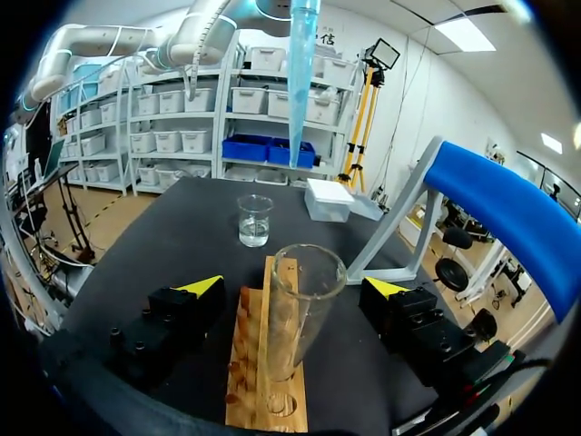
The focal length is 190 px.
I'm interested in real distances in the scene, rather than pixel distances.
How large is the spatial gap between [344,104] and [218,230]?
195.9 cm

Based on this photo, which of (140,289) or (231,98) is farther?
(231,98)

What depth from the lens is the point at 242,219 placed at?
334 mm

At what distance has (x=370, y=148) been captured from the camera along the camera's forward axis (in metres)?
2.203

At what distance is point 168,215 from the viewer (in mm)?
389

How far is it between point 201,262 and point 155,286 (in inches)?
3.71

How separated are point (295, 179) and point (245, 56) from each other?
155.9 cm

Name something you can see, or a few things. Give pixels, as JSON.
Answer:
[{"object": "beaker", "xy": [255, 220]}, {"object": "clear test tube", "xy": [300, 309]}, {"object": "rack", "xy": [269, 382]}]

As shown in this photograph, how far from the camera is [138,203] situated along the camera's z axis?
5.428 ft

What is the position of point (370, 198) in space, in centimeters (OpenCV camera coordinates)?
(107.4, -19.8, 254.6)

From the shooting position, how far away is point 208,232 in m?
0.368

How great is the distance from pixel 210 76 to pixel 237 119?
25.52 inches

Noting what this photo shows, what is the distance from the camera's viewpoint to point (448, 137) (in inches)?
83.62

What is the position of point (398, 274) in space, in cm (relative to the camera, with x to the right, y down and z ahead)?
(20.3, 12.2, 32.2)

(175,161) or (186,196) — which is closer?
(186,196)

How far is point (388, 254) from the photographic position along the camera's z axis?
15.63 inches

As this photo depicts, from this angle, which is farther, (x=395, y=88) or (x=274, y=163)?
(x=395, y=88)

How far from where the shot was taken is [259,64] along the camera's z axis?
1265mm
